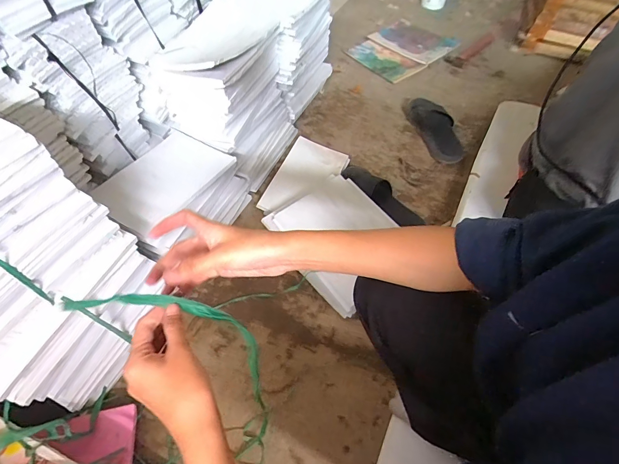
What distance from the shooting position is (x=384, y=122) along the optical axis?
3.647 ft

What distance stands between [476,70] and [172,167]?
1202mm

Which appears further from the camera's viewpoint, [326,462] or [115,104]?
[115,104]

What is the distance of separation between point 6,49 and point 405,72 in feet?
3.816

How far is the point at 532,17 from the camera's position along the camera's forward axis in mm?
1291

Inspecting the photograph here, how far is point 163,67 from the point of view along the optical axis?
733mm

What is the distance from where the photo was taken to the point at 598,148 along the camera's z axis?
560 millimetres

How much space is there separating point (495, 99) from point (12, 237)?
1.418 m

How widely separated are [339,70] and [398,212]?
0.691 m

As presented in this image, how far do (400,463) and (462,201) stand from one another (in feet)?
1.943

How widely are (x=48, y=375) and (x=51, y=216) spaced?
10.52 inches

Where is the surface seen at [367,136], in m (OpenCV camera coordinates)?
(0.179, -0.296, 1.071)

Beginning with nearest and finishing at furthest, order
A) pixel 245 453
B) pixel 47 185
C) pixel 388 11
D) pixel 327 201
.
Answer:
pixel 47 185
pixel 245 453
pixel 327 201
pixel 388 11

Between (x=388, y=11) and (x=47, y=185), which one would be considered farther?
(x=388, y=11)

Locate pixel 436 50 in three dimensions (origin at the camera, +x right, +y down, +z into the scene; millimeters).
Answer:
(514, -735, 1397)

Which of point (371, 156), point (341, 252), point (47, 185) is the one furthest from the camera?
point (371, 156)

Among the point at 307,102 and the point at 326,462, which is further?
the point at 307,102

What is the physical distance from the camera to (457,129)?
3.521 feet

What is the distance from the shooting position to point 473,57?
1351mm

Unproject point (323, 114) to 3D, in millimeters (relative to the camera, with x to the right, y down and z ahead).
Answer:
(44, -377, 1108)

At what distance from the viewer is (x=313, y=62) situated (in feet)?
3.441

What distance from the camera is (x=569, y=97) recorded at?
25.25 inches

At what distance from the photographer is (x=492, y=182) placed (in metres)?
0.892
